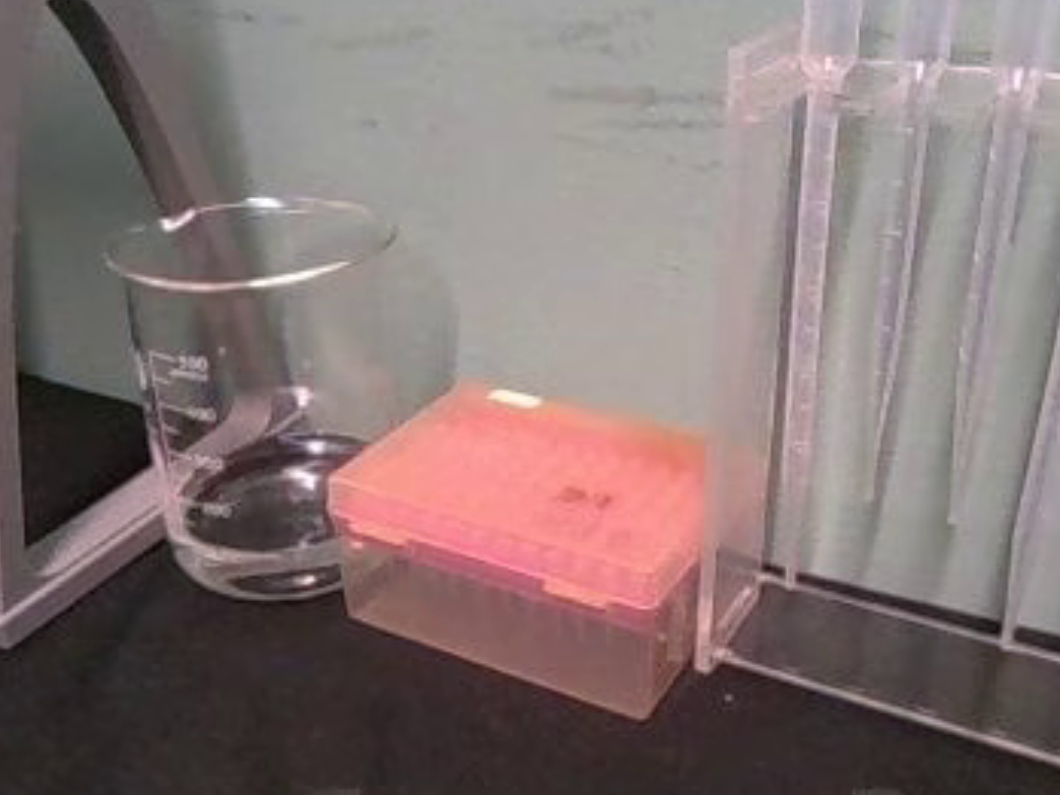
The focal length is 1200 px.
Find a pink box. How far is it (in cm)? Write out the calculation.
Pixel: (519, 528)
Opposite edges: (329, 499), (692, 581)
Size in pixels = sqrt((692 - 329)**2 + (581 - 499)**2) = 372 px
Real size ~ 11.6 cm
Distance = focal length * real size / size in pixels = 1200 * 11.6 / 372 = 37.4 cm
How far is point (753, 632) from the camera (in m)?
0.385
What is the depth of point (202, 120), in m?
0.460
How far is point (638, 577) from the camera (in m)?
0.333
